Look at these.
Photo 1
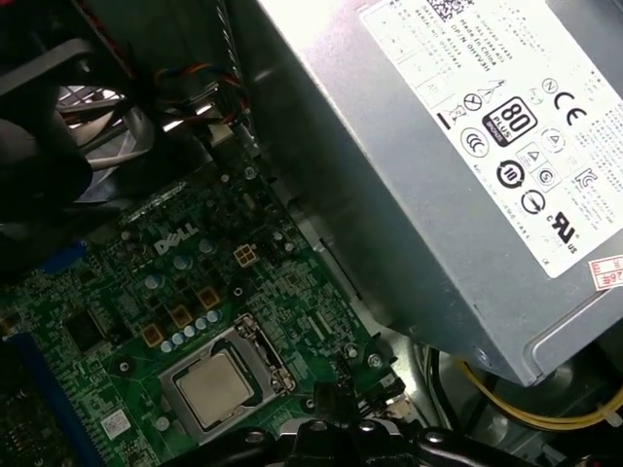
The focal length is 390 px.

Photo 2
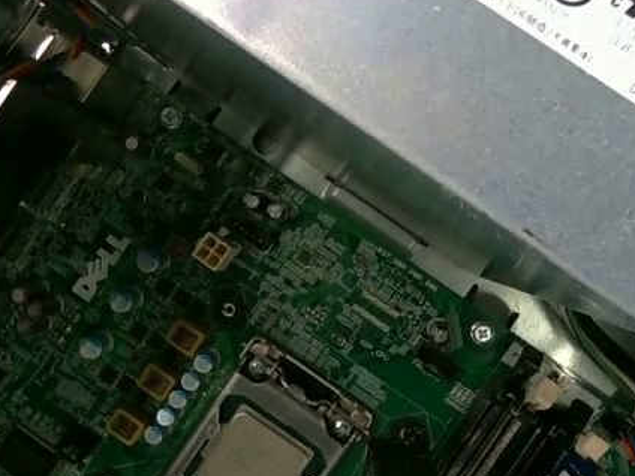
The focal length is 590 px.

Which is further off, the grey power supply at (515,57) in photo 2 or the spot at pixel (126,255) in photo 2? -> The spot at pixel (126,255) in photo 2
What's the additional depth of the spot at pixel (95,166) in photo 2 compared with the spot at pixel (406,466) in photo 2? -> ~92 mm
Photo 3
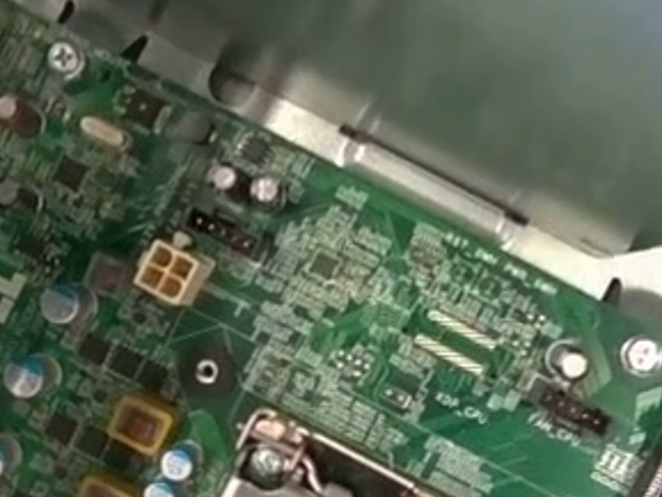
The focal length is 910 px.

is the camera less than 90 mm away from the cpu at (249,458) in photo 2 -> No
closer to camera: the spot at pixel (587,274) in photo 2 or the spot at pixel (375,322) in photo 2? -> The spot at pixel (587,274) in photo 2
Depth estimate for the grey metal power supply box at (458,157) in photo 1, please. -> ~90 mm
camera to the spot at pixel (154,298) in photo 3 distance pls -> ~189 mm
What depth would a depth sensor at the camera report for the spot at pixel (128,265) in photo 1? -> ~222 mm
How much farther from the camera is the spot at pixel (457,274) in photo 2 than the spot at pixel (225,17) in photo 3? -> 59 mm
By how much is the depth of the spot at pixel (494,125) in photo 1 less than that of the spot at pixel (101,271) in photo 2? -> 125 mm
